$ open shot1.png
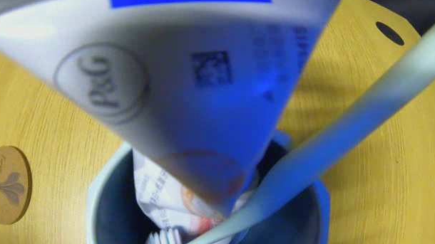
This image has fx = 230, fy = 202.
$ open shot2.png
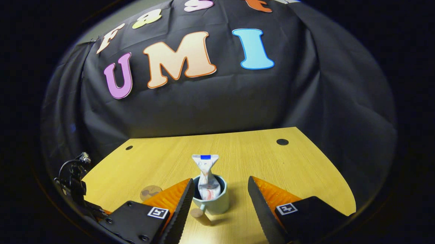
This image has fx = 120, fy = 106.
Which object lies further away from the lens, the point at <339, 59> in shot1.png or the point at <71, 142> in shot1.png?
The point at <339, 59> in shot1.png is further away.

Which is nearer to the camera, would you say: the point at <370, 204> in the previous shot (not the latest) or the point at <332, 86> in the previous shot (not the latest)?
The point at <370, 204> in the previous shot (not the latest) is closest.

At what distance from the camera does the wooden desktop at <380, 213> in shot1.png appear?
Approximately 15.0 centimetres.

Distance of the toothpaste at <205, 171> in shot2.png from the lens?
I'd say 19.1 centimetres.

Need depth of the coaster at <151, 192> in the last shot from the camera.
Roughly 26.1 centimetres.

